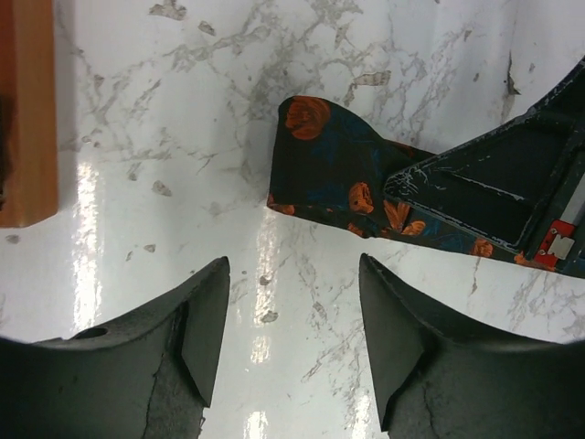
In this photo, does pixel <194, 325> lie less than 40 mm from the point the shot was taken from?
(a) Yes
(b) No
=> (b) No
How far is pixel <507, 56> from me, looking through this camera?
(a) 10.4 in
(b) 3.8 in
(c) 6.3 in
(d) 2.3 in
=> (a) 10.4 in
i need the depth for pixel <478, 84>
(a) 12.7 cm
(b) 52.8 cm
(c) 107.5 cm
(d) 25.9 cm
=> (d) 25.9 cm
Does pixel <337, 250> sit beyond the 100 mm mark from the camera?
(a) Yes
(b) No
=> (a) Yes
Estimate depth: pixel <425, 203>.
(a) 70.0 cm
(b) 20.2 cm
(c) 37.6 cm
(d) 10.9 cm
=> (b) 20.2 cm
